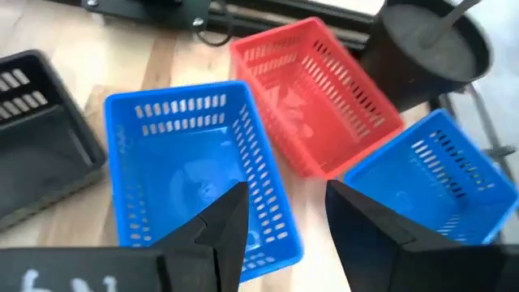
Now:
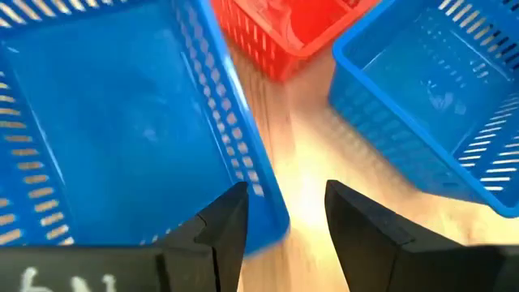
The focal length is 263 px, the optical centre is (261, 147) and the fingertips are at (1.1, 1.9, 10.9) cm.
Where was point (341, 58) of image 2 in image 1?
[349, 183]
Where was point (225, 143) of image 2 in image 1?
[259, 211]
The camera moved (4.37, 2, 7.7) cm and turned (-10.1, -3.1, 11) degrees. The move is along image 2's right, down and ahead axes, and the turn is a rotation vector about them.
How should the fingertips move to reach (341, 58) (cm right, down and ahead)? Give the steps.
In image 1: (349, 183)
Lens distortion: small
Without the rotation = (349, 183) rotated by (10.1, 3.1, -11) degrees = (366, 118)
Disparity in y = 118 − 58 = 60 px
Pixels from centre = 118 − 147 = -29 px
Depth = (focal length × move down − pixels from centre × move ahead) / disparity = (263 × 2 − (-29) × 7.7) / 60 = (526 − (-223.3)) / 60 = 749.3 / 60 = 12.5 cm
Right of the camera = (x − centre x) × depth / focal length = (341 − 261) × 12.5 / 263 = 3.8 cm
Down from the camera = (y − centre y) × depth / focal length = (58 − 147) × 12.5 / 263 = -4.2 cm
Offset = (right, down, depth) − fingertips = (3.8, -4.2, 12.5) − (1.1, 1.9, 10.9) = (2.7, -6.1, 1.6) cm
Would the fingertips close on that exact spot? no
